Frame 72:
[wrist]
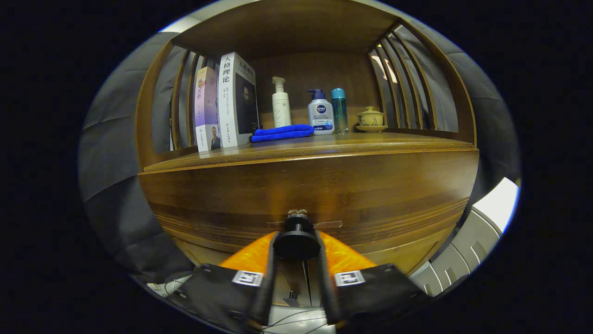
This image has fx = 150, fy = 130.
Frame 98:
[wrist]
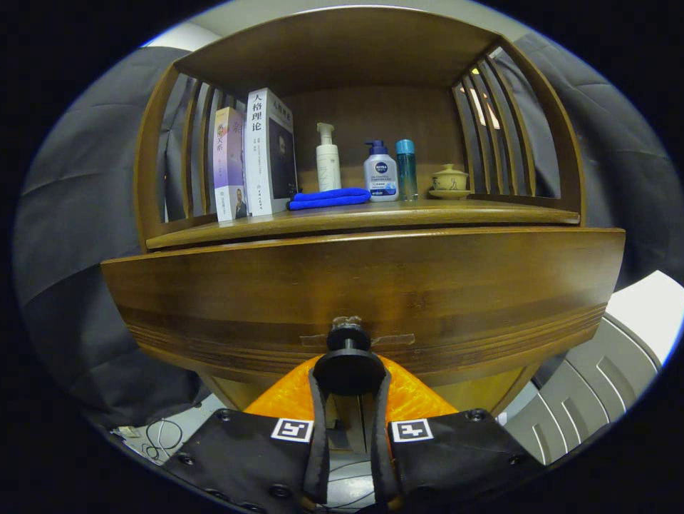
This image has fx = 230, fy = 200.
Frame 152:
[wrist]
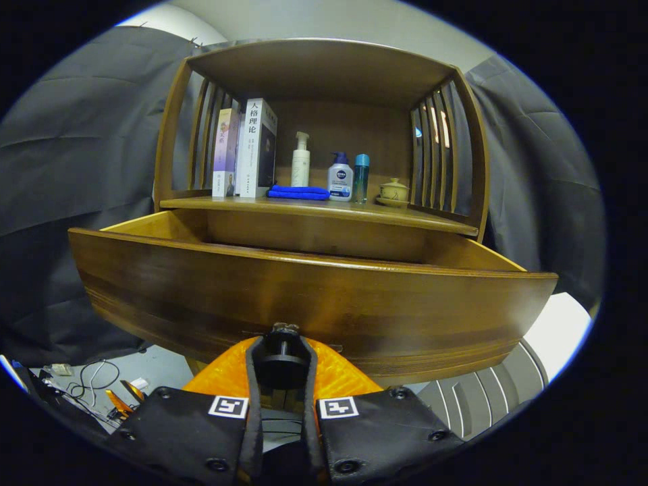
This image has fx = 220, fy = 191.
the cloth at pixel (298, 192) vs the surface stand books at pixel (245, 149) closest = The surface stand books.
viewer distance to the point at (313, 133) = 0.587 m.
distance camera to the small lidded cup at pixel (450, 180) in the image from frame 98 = 0.392 m.
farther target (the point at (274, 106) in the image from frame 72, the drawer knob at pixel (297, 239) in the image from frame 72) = The point at (274, 106) in the image from frame 72.
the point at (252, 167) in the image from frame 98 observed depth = 0.324 m.
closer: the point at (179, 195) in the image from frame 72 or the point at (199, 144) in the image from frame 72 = The point at (179, 195) in the image from frame 72.
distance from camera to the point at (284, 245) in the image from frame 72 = 0.105 m.
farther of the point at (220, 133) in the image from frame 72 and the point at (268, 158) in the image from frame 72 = The point at (220, 133) in the image from frame 72.
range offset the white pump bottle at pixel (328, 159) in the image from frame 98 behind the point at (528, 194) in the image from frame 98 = 0.152 m.
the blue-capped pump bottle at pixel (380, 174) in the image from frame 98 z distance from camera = 0.397 m.
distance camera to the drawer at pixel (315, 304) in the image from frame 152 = 0.135 m.
